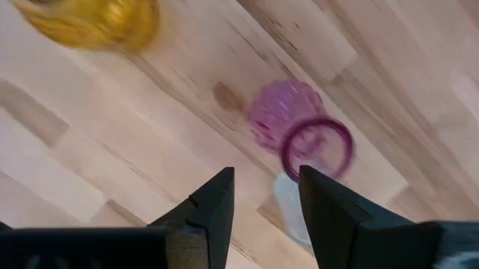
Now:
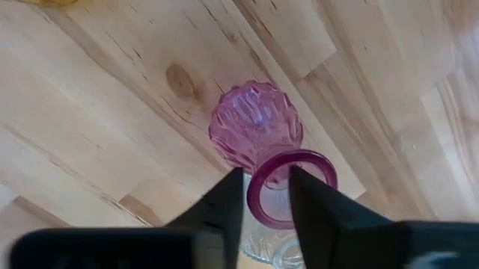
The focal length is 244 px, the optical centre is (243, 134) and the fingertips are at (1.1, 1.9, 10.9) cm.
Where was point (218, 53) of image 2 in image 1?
[254, 70]
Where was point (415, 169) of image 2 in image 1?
[460, 159]
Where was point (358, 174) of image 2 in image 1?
[398, 168]
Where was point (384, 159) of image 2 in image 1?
[424, 152]
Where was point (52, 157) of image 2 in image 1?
[131, 166]
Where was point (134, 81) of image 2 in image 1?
[190, 101]
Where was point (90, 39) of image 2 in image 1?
[157, 72]
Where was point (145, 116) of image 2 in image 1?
[199, 127]
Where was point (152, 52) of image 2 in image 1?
[202, 76]
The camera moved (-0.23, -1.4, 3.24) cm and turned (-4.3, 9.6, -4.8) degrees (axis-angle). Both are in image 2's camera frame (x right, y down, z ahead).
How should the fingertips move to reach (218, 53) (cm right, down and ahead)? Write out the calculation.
In image 1: (254, 70)
Lens distortion: small
Without the rotation = (254, 70) rotated by (4.3, -9.6, 4.8) degrees = (219, 49)
Shift in y = 49 - 53 = -4 px, too small to triangulate
Depth by eye ~ 17.6 cm
Right of the camera = (x - centre x) * depth / focal length = (218 - 243) * 17.6 / 244 = -1.8 cm
Down from the camera = (y - centre y) * depth / focal length = (53 - 134) * 17.6 / 244 = -5.8 cm
Offset = (right, down, depth) - fingertips = (-1.8, -5.8, 17.6) - (1.1, 1.9, 10.9) = (-2.9, -7.7, 6.7) cm
Would closing now pinch that exact spot? no
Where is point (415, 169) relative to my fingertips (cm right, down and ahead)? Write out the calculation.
In image 1: (460, 159)
Lens distortion: small
Without the rotation = (460, 159) rotated by (4.3, -9.6, 4.8) degrees = (393, 153)
Shift in x = 393 - 415 = -22 px
Pixels from centre = 393 - 243 = 150 px
Depth = (focal length * move right - pixels from centre * move ahead) / shift = (244 * (-0.23) - 150 * 3.24) / (-22) = (-56.12 - 486) / (-22) = -542.12 / (-22) = 24.6 cm
Right of the camera ~ 17.5 cm
Down from the camera ~ 3.6 cm
Offset = (right, down, depth) - fingertips = (17.5, 3.6, 24.6) - (1.1, 1.9, 10.9) = (16.4, 1.7, 13.7) cm
Would closing now pinch that exact spot? no
